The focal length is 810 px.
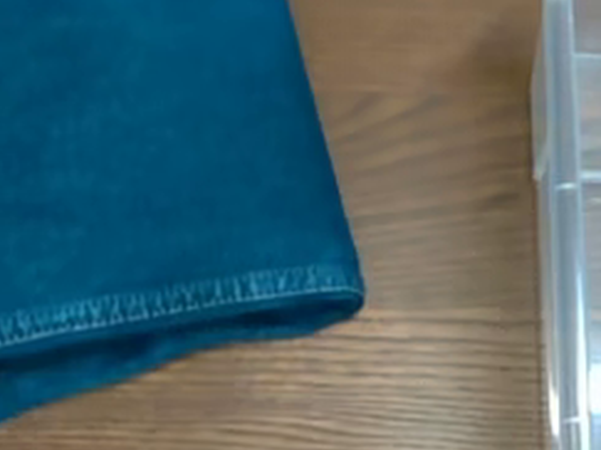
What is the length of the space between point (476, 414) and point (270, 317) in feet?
0.352

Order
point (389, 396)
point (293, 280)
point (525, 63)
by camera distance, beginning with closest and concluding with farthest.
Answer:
point (293, 280)
point (389, 396)
point (525, 63)

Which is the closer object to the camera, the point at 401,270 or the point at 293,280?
the point at 293,280

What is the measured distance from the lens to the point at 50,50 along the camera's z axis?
39.5cm

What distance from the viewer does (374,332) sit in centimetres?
39.5

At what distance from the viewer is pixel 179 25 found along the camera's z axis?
40.2 cm

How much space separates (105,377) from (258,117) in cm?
13.7

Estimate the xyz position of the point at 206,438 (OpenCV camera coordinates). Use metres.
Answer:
(-0.041, 0.098, 0.385)

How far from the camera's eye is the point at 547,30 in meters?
0.295

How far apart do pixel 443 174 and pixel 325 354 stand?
0.113m

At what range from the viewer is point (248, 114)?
1.271 feet

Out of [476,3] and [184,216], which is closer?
[184,216]

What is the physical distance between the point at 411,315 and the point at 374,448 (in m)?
0.066

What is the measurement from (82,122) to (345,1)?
0.167m

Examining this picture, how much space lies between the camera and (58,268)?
1.181 ft

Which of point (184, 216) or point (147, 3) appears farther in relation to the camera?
point (147, 3)

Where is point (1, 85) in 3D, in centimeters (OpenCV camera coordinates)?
(-12.9, -6.2, 39.3)

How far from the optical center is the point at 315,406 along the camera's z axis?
0.385 m

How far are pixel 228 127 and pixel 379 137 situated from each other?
0.089 metres

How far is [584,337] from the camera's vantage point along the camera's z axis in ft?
0.830

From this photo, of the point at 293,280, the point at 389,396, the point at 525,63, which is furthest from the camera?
the point at 525,63

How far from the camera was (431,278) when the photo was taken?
1.319 feet

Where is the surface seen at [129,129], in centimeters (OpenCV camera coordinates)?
(-7.3, -4.2, 38.0)
